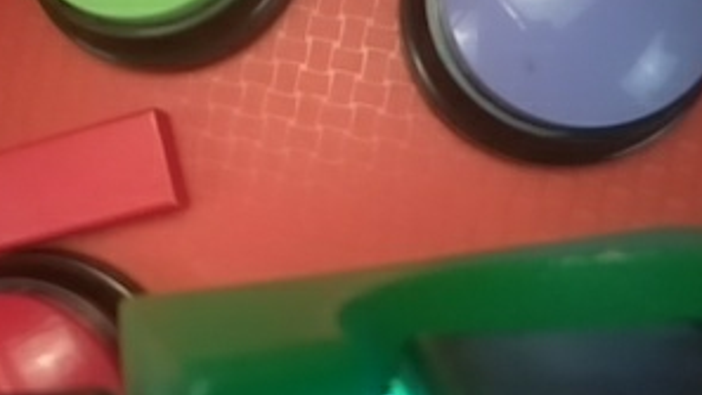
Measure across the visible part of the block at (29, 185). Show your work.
Real size ~ 2.9 cm
Opposite edges: (20, 147), (44, 241)
Size in pixels = sqrt((44 - 20)**2 + (241 - 147)**2) = 97 px
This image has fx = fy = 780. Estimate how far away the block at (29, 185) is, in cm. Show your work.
Distance = focal length * real size / size in pixels = 780 * 2.9 / 97 = 23.3 cm
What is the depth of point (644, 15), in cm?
18.9
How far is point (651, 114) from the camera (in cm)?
19.1
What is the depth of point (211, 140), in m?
0.238
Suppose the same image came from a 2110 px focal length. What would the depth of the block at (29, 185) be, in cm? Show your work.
Distance = focal length * real size / size in pixels = 2110 * 2.9 / 97 = 63.1 cm
